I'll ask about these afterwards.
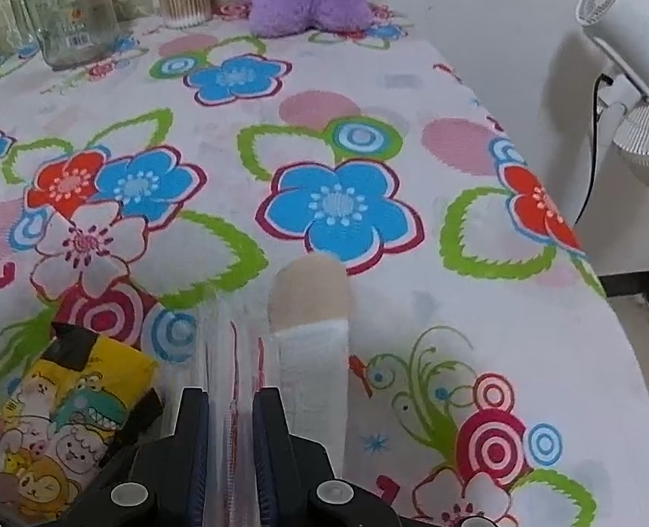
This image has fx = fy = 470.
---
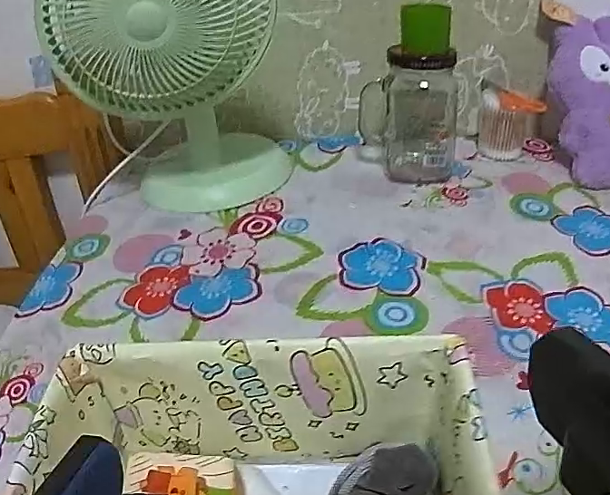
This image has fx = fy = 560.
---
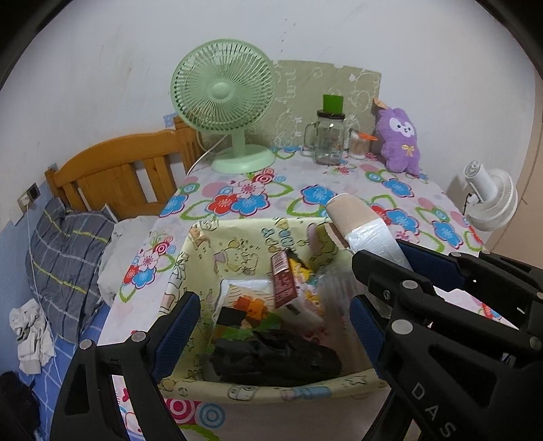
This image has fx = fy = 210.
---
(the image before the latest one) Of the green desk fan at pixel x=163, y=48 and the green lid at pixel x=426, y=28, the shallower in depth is the green desk fan.
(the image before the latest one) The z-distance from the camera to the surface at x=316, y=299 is 17.2 inches.
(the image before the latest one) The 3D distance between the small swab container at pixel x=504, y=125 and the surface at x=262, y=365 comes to 18.7 inches.
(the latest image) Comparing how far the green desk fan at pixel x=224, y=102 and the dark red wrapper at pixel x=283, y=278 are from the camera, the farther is the green desk fan.
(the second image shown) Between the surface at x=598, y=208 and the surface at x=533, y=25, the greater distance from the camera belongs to the surface at x=533, y=25.
